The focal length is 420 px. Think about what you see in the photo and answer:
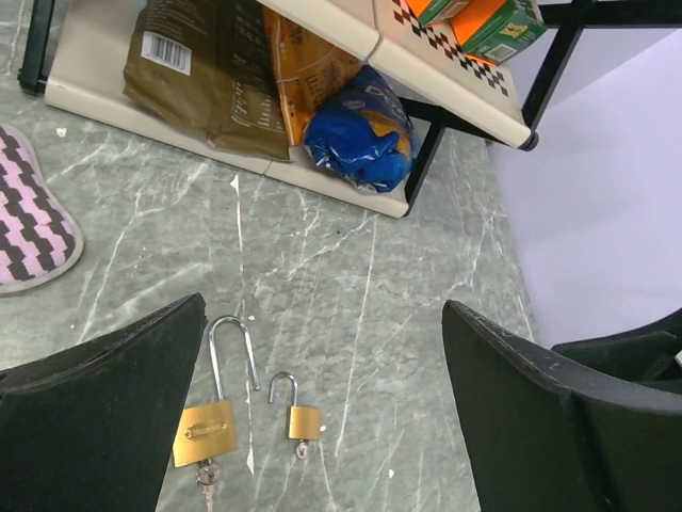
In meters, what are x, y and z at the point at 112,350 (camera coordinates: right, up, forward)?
(-0.051, -0.021, 0.094)

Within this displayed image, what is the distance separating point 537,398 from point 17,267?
15.01 inches

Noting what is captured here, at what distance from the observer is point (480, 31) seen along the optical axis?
1.442 feet

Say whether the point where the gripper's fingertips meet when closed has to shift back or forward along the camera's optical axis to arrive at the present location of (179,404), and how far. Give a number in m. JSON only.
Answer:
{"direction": "back", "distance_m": 0.022}

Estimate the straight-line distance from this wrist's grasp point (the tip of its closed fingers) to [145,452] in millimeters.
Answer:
70

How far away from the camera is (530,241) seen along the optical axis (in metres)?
0.873

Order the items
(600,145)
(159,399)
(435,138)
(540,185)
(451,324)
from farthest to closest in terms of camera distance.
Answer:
1. (540,185)
2. (600,145)
3. (435,138)
4. (451,324)
5. (159,399)

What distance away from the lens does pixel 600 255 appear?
2.504ft

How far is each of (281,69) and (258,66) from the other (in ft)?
0.156

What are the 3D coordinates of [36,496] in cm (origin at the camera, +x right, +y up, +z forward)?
(-5.2, -4.1, 7.2)

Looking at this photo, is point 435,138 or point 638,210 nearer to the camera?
point 435,138

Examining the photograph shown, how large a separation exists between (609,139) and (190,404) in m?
0.829

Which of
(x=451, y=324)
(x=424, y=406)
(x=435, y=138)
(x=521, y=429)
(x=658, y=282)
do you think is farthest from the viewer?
(x=658, y=282)

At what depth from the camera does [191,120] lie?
0.432 m

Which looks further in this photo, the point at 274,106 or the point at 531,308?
the point at 531,308

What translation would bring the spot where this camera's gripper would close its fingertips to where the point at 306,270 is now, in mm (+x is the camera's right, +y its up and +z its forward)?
(-35, 3, 365)

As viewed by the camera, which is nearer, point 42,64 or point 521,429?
point 521,429

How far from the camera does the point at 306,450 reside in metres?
0.430

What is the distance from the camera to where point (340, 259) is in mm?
553

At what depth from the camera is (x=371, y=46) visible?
1.163 feet

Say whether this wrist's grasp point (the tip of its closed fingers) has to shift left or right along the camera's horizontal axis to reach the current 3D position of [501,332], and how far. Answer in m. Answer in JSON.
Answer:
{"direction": "right", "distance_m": 0.049}

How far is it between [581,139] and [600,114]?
0.052 metres

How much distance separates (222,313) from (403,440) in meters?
0.272

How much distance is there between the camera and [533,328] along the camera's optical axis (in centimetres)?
78.3

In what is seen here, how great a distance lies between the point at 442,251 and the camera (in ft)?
2.284

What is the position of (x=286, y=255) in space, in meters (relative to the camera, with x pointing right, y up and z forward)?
(-0.064, 0.004, 0.503)

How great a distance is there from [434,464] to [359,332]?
0.193 metres
